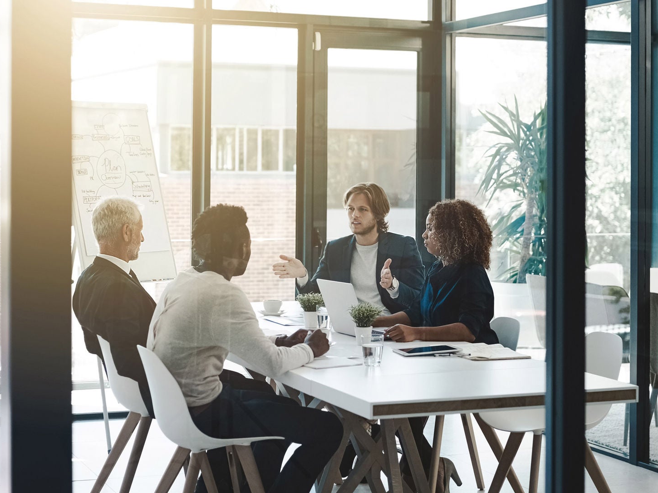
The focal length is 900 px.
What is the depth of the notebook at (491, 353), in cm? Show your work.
Edges: (460, 356), (530, 356)
Physical size: about 20.3 cm
Size in the image = 530 - 460 = 70 px
Depth = focal length * physical size / size in the image = 900 * 20.3 / 70 = 261.0 cm
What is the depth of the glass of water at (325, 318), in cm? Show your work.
Edges: (322, 307), (326, 333)
Physical size: about 9.0 cm
Size in the image = sqrt((326 - 322)^2 + (333 - 307)^2) = 26 px
Depth = focal length * physical size / size in the image = 900 * 9.0 / 26 = 311.5 cm
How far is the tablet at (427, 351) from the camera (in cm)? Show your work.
Edges: (396, 352), (458, 349)
Physical size: about 22.6 cm
Size in the image = sqrt((458 - 396)^2 + (352 - 349)^2) = 62 px
Depth = focal length * physical size / size in the image = 900 * 22.6 / 62 = 328.1 cm
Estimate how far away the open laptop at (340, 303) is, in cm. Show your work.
Edges: (333, 281), (352, 335)
Physical size: about 18.9 cm
Size in the image = sqrt((352 - 333)^2 + (335 - 281)^2) = 57 px
Depth = focal length * physical size / size in the image = 900 * 18.9 / 57 = 298.4 cm
